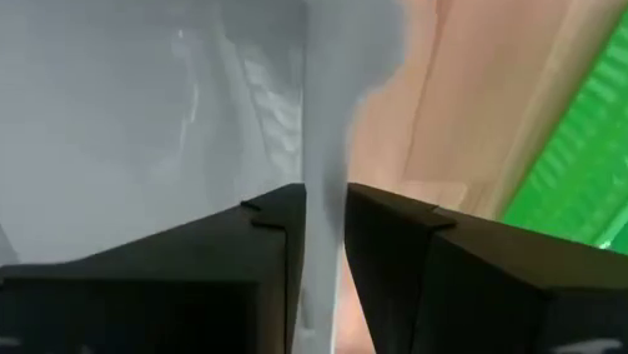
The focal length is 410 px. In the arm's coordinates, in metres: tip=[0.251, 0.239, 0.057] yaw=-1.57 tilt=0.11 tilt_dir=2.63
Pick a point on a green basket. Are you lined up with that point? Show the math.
Green basket: at (577, 202)
Spot straight below the gripper: (321, 120)
Offset right in the picture: about 0.107 m
Offset up in the picture: about -0.033 m
Picture right, in the arm's axes = (cos(yaw), sin(yaw)) = (cos(-1.57), sin(-1.57)) = (0.001, -1.000)
Picture up, in the arm's axes = (-sin(yaw), cos(yaw)) = (1.000, 0.001)
Move = offset right * picture right + offset up * picture up = 0.107 * (0.001, -1.000) + (-0.033) * (1.000, 0.001) = (-0.033, -0.107) m
Goal = tip + move = (0.251, 0.239) + (-0.033, -0.107) = (0.218, 0.132) m
Length of the move = sqrt((-0.033)^2 + (-0.107)^2) = 0.112 m
Lined up (within 0.02 m)? 0.112 >= 0.02, so no
